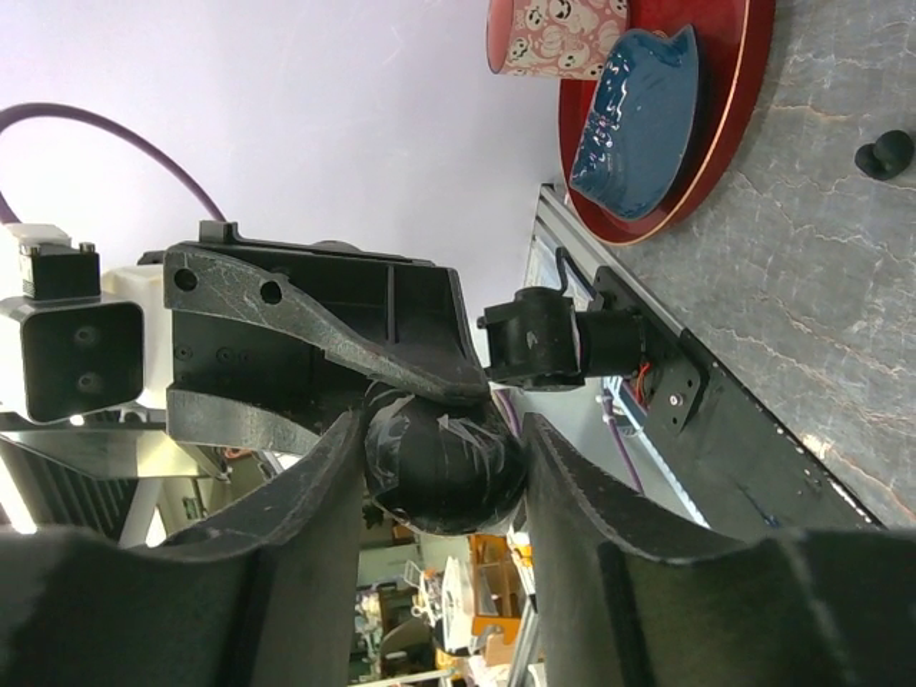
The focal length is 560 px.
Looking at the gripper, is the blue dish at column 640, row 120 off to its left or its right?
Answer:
right
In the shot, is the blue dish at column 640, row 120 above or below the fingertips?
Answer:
above
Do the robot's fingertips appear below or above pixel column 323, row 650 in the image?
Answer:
above
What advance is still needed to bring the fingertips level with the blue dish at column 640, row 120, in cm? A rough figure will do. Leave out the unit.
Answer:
38
